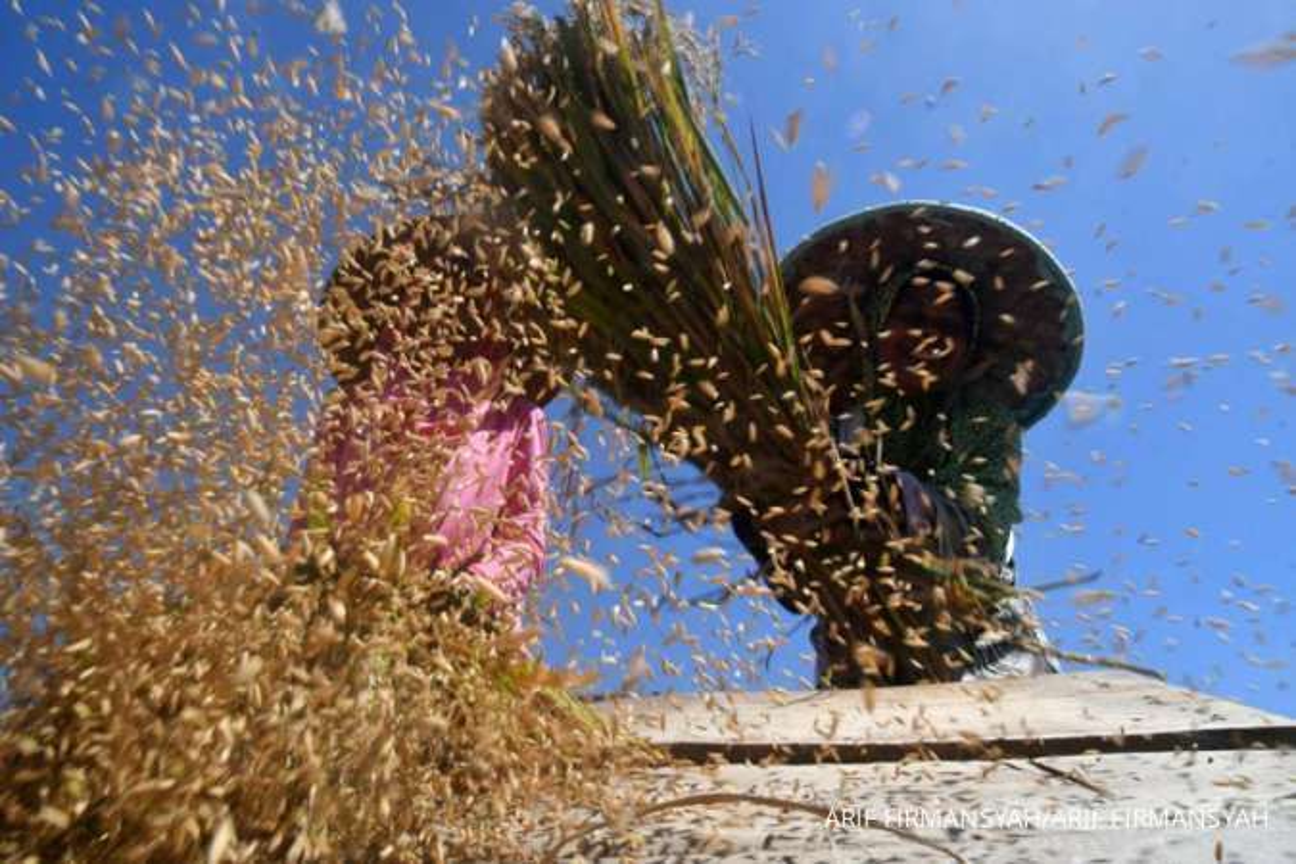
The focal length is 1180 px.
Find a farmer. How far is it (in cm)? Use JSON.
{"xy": [934, 406], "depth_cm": 166.9}
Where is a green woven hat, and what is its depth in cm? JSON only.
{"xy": [982, 264], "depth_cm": 170.2}
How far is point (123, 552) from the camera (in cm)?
79.8
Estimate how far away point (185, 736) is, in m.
0.731
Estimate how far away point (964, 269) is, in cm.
170.2
